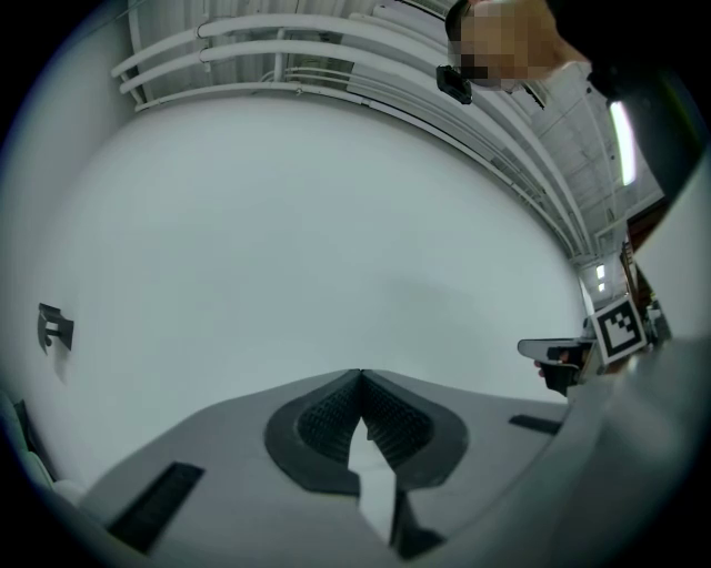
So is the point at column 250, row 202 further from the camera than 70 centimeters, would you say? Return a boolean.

false

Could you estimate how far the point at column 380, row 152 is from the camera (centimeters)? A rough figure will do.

58 centimeters or so.

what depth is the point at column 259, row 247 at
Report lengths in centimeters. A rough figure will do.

35 centimeters.

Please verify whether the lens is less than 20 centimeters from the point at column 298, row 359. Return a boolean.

false

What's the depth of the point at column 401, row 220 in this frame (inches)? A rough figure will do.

19 inches or so.

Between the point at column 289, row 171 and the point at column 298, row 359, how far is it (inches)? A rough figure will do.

Around 21 inches, point to point.

